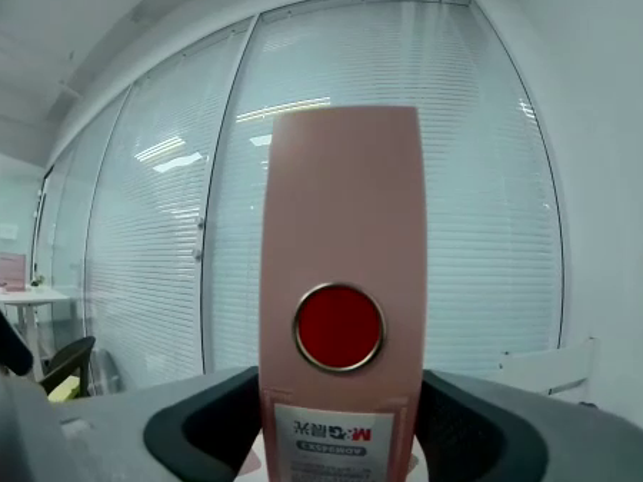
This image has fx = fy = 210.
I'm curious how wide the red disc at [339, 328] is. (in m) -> roughly 0.028 metres
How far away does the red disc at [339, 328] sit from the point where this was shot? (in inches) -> About 2.5 inches.
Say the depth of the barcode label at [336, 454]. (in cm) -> Its depth is about 6.4 centimetres.
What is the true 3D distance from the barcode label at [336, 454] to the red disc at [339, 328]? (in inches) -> I'd say 1.9 inches.
